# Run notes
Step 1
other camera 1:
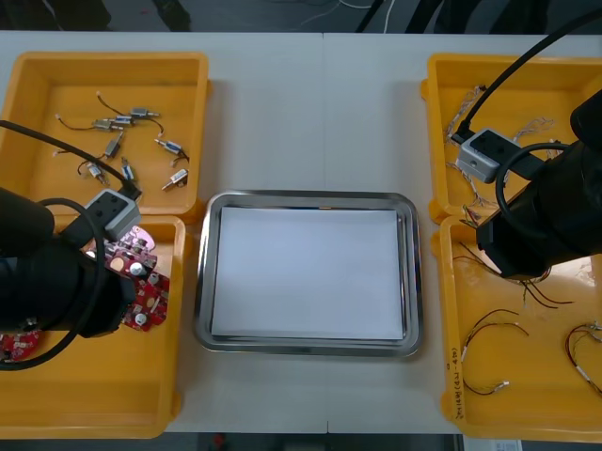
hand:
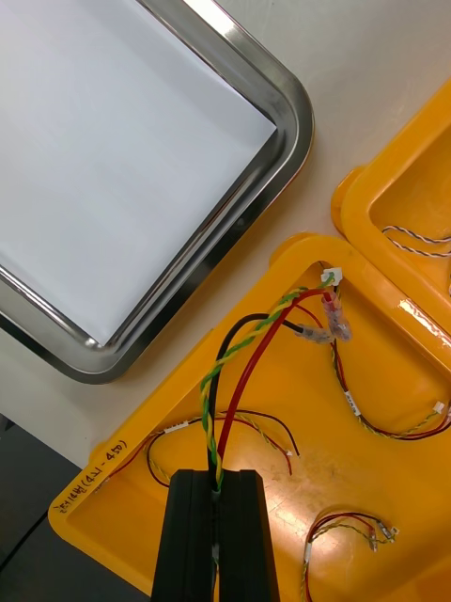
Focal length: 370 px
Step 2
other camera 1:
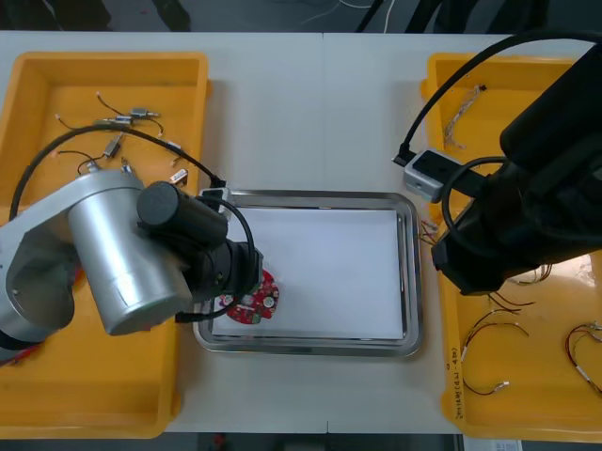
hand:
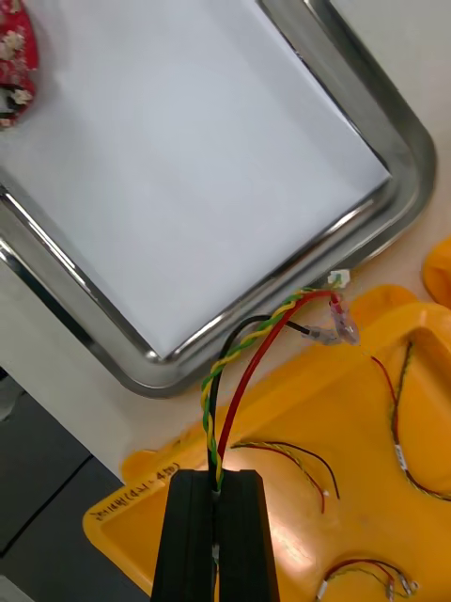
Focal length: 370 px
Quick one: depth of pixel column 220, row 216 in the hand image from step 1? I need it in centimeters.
26.2
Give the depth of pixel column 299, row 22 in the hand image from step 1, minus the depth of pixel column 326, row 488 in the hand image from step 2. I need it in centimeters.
-8.9
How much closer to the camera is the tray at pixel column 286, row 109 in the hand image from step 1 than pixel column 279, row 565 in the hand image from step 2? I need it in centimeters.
13.1
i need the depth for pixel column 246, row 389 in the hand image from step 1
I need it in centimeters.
30.7
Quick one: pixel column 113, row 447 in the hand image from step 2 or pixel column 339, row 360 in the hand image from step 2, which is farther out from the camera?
pixel column 113, row 447 in the hand image from step 2
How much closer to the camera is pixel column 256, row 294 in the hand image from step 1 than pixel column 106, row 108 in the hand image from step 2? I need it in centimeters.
3.5
